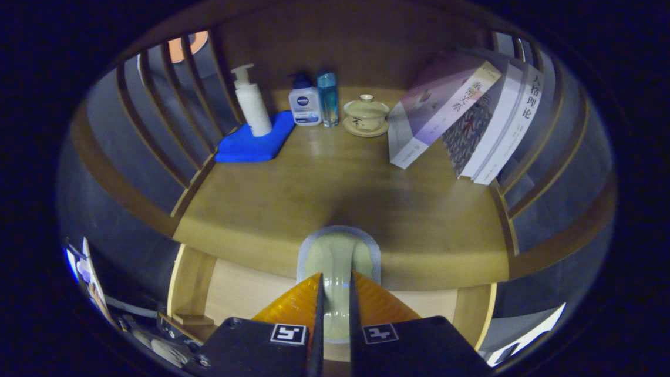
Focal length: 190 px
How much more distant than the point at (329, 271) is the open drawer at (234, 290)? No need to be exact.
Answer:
around 15 cm
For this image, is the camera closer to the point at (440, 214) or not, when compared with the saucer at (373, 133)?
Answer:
yep
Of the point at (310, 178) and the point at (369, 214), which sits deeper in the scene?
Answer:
the point at (310, 178)
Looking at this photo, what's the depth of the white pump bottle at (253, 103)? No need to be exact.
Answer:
around 29 cm
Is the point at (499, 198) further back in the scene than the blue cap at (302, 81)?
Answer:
nope
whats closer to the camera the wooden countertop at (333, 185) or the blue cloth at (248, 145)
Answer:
the wooden countertop
